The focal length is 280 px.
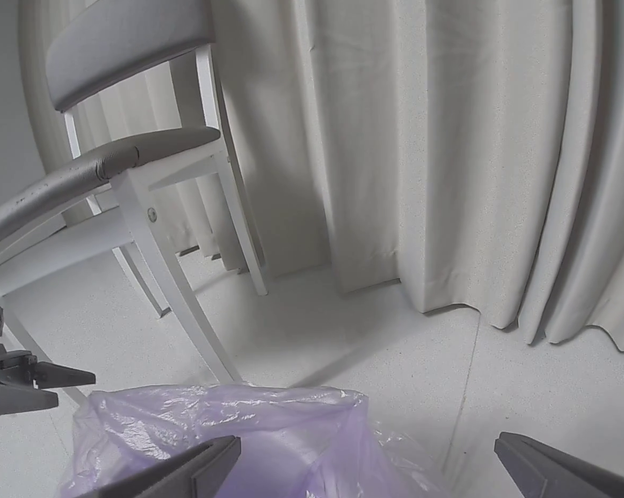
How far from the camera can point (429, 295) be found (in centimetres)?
53.0

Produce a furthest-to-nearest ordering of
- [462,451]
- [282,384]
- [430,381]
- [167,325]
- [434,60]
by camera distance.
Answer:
[167,325]
[282,384]
[430,381]
[434,60]
[462,451]

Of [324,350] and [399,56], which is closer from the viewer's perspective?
[399,56]

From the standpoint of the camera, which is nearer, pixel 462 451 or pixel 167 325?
pixel 462 451

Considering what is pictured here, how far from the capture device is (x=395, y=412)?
386mm

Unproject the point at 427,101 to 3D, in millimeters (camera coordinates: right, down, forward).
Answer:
(161, -227, 371)

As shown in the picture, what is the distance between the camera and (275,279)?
0.81 meters

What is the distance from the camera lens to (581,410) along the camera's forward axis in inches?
10.61

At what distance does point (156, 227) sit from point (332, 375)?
38.5 centimetres

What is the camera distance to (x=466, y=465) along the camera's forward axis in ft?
0.90

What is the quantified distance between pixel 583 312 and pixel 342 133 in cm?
57.6

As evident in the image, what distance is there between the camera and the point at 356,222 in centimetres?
59.5

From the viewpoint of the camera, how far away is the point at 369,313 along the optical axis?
61.3cm

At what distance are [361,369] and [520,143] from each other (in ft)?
1.56

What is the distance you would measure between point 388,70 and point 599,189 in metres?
0.41

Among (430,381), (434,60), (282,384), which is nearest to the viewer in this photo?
(434,60)

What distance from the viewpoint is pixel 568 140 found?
0.27 metres

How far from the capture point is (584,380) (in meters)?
0.31

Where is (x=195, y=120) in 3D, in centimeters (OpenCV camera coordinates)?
(-30.6, -33.6, 69.2)

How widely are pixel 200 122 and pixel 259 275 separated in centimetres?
43.0

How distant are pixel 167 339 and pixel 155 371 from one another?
10.5cm

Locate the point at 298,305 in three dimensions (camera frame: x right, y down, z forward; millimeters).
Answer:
(-36, 140, 695)
